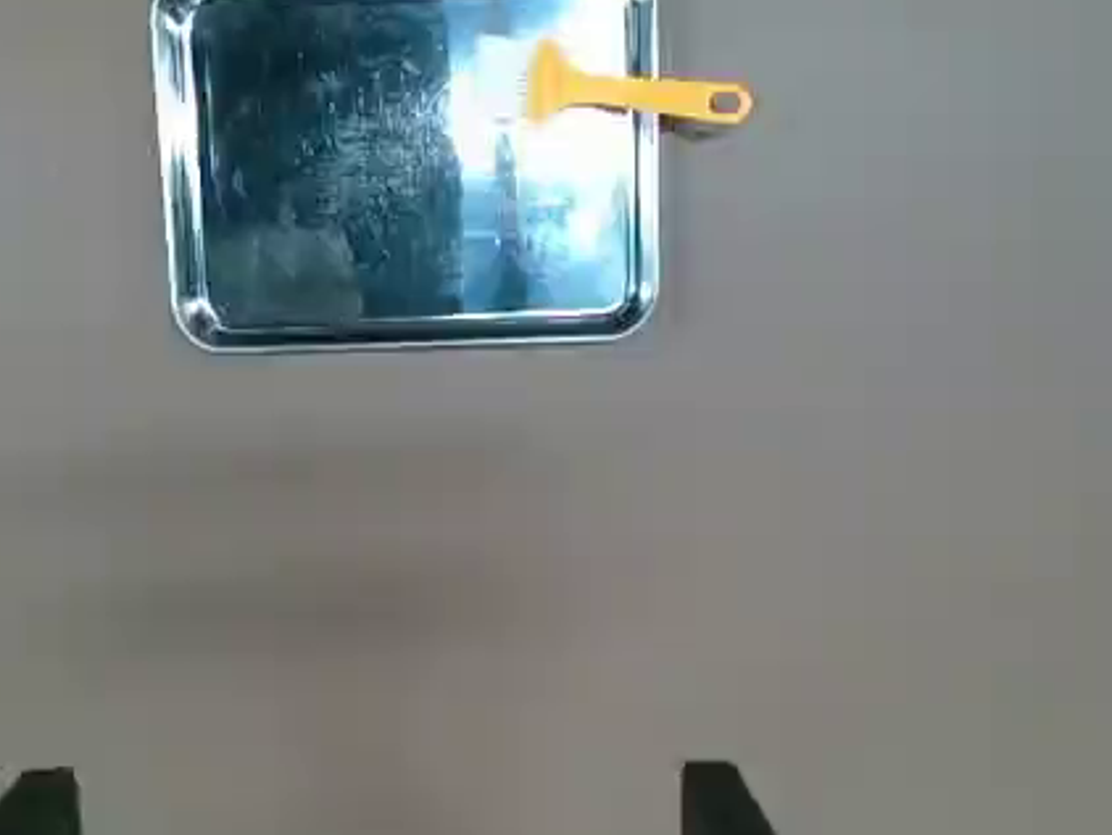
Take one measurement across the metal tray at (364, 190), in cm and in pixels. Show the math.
Real size ≈ 26.6 cm
Opposite edges: (162, 155), (655, 138)
Size in the image = sqrt((655 - 162)^2 + (155 - 138)^2) = 493 px
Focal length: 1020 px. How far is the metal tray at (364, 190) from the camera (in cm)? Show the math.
Depth = focal length * real size / size in the image = 1020 * 26.6 / 493 = 55.0 cm
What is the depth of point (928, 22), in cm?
52.8
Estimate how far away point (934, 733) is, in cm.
59.0
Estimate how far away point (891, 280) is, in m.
0.552
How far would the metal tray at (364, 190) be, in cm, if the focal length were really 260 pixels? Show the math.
Depth = focal length * real size / size in the image = 260 * 26.6 / 493 = 14.0 cm
